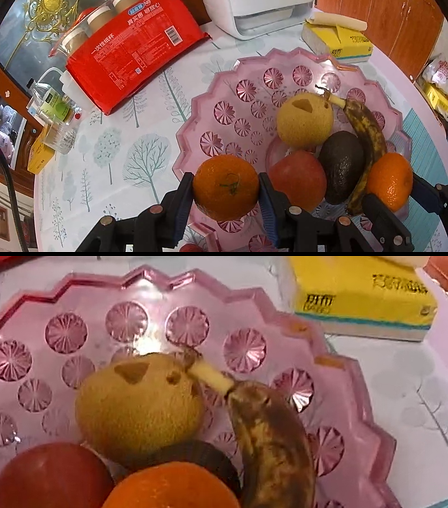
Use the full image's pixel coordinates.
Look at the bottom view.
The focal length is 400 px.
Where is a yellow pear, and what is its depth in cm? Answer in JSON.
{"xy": [139, 415], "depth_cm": 20.4}
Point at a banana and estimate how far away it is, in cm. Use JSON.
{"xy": [276, 470], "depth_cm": 17.7}
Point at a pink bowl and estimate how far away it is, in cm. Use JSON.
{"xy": [142, 294], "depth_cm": 26.6}
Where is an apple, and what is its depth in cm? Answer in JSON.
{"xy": [51, 503], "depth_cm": 16.9}
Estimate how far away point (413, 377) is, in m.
0.290
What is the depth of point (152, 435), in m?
0.206
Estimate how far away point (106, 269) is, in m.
0.390
